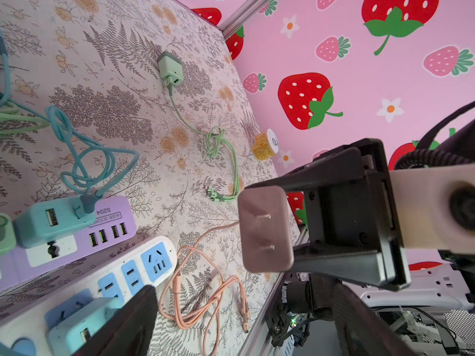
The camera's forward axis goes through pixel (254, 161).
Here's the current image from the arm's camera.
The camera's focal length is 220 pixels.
Tell me where the plug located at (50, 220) is, measured from the fingertips: x, y, z in centimetres, camera axes x right, y down, z forward.
[-14.8, -1.7, 7.0]
